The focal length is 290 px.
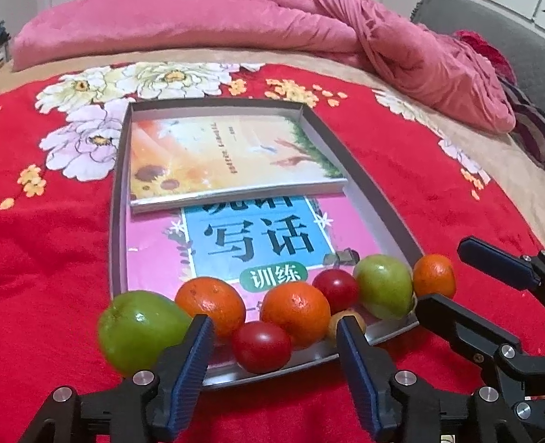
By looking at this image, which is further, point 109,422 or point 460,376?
point 460,376

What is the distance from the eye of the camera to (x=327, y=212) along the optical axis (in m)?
0.264

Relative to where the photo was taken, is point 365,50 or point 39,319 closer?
point 39,319

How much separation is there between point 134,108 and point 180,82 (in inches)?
4.94

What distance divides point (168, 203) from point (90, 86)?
28.3 centimetres

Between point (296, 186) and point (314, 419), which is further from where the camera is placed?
point (296, 186)

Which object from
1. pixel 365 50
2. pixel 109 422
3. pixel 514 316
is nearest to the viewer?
pixel 109 422

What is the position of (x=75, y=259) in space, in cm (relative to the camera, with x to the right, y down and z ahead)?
(-14.6, 2.5, 17.7)

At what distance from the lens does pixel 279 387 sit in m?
0.153

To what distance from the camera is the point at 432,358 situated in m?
0.182

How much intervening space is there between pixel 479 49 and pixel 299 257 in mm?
1725

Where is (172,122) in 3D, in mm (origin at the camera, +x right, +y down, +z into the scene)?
(-112, -113, 301)

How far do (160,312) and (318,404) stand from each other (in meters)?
0.113

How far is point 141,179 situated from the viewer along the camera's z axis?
0.747 feet

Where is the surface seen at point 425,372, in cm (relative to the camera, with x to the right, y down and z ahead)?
(11.5, 11.1, 17.4)

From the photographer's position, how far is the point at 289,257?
0.715 feet

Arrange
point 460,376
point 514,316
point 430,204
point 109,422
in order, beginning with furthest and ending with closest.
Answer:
point 430,204
point 514,316
point 460,376
point 109,422

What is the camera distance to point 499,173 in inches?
18.47

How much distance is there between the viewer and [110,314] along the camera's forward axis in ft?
0.336

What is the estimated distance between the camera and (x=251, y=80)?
16.71 inches

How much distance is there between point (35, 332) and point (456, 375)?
0.315 metres

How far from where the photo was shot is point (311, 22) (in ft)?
2.055

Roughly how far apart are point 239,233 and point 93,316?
12.5 centimetres
